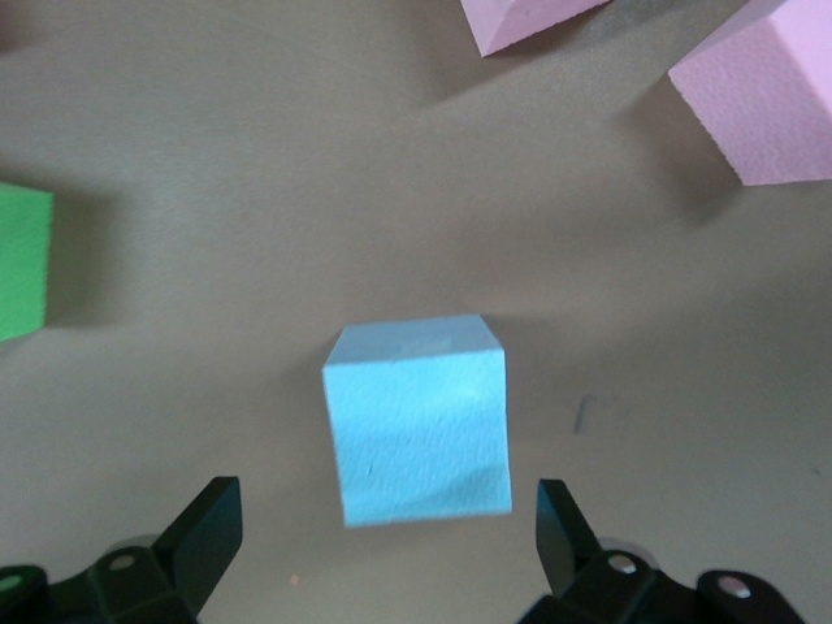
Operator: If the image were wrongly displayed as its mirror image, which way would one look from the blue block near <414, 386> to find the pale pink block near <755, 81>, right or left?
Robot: left
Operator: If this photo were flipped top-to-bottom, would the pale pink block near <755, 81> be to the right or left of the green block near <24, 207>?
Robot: right
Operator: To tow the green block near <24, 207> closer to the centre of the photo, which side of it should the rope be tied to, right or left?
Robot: right
